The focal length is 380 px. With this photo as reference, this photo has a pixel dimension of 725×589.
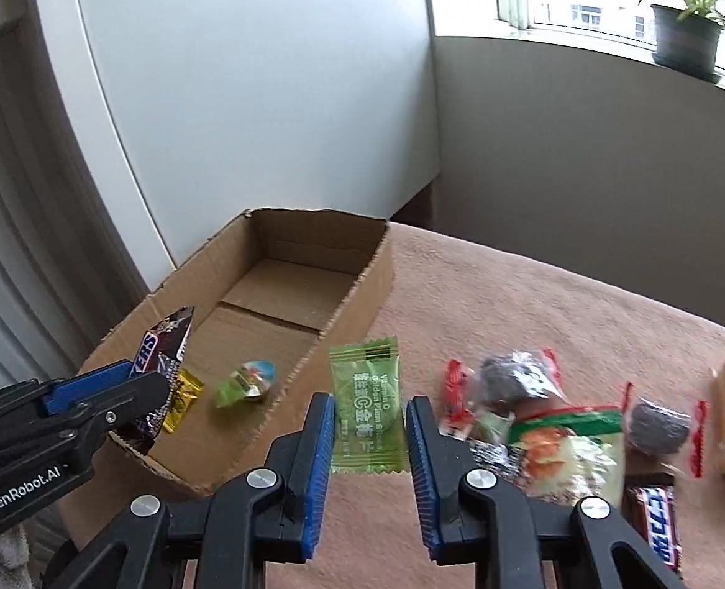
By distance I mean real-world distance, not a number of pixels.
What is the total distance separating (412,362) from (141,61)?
1.163ft

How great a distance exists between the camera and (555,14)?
96.5 centimetres

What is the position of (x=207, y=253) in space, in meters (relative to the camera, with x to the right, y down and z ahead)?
(-0.146, -0.039, 0.341)

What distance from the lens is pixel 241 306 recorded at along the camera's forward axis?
1.151 ft

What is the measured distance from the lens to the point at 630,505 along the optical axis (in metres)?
0.161

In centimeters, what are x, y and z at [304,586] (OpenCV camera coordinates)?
(-3.3, 16.1, 16.5)

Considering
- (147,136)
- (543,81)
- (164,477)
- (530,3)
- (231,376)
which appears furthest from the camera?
(530,3)

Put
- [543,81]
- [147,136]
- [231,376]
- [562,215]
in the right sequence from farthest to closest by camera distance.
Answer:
1. [562,215]
2. [543,81]
3. [147,136]
4. [231,376]

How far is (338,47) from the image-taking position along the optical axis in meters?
0.455

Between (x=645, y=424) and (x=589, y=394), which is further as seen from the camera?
(x=589, y=394)

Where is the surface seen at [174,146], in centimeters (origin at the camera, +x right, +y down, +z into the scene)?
(-18.3, -14.5, 32.2)

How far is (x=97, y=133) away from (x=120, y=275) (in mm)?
218

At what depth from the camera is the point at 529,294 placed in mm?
317

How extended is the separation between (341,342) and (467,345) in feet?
0.323

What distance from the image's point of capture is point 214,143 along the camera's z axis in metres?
0.361

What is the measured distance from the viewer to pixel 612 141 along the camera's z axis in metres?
0.546

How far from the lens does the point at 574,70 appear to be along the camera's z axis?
0.513 metres

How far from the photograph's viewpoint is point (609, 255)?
67.4 cm

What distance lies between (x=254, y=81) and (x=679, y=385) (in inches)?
19.93

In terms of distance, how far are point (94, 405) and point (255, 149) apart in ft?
1.181

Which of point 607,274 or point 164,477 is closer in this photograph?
point 164,477

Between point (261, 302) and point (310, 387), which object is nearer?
point (310, 387)

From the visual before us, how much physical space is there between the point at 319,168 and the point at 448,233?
1.583ft
